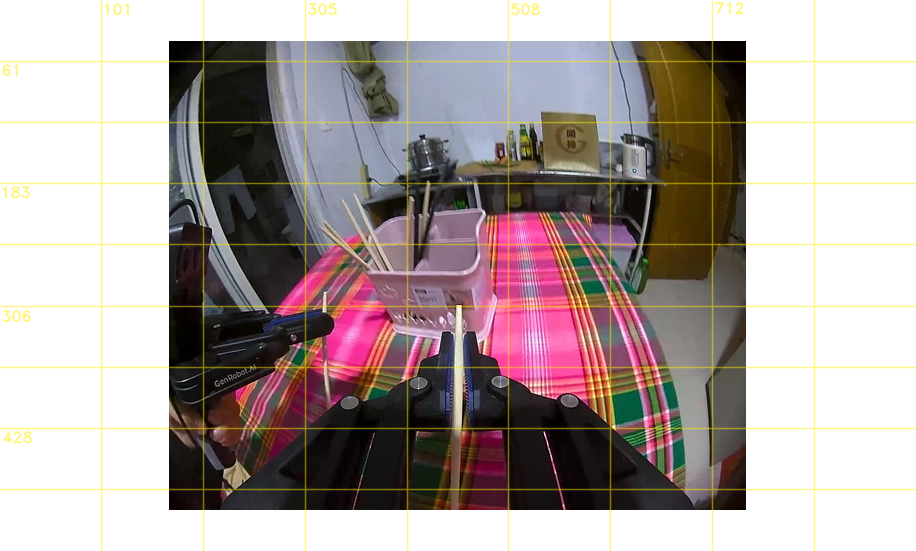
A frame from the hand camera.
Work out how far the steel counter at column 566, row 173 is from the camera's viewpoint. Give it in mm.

892 millimetres

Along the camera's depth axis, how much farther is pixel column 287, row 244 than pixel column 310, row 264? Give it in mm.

555 millimetres

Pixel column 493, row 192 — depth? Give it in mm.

1380 millimetres

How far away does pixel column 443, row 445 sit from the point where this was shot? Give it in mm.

179 millimetres

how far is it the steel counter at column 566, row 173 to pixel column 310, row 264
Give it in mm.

2225 millimetres

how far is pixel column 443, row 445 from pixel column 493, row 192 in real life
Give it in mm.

1449 millimetres

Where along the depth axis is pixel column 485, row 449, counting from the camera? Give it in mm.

169 millimetres

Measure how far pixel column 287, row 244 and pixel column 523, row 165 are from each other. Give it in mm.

3038 millimetres

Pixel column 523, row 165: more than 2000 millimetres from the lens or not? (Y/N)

N

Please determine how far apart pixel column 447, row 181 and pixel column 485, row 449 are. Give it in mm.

1207 millimetres

